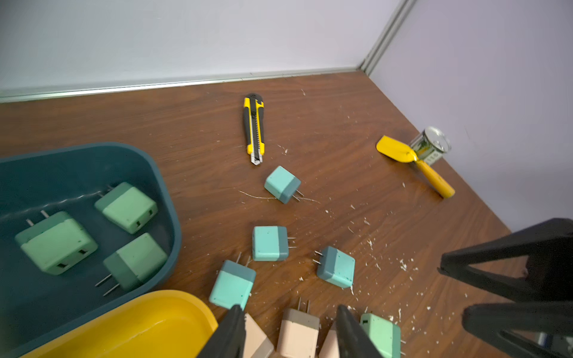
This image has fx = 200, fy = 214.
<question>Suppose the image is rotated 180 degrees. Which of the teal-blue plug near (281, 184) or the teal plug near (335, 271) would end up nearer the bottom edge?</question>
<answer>The teal-blue plug</answer>
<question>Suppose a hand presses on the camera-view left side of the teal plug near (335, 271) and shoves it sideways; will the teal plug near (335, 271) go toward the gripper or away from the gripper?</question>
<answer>Away from the gripper</answer>
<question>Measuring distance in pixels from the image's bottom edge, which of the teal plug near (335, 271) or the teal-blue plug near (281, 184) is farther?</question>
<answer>The teal-blue plug</answer>
